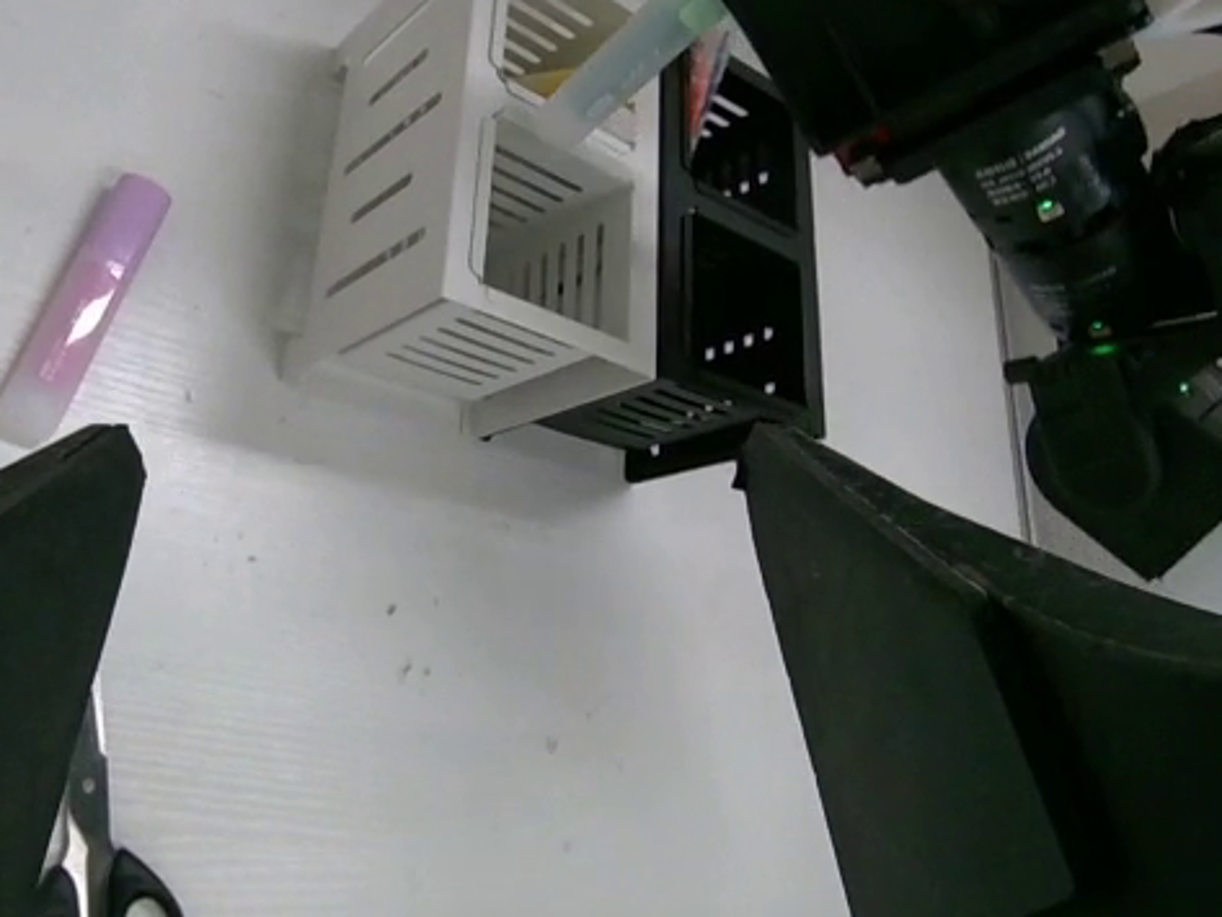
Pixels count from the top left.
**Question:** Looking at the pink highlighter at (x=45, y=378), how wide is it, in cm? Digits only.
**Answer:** 2.3

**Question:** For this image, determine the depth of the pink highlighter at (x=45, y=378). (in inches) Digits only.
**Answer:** 15.1

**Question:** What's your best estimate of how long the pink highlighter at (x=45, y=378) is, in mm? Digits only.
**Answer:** 118

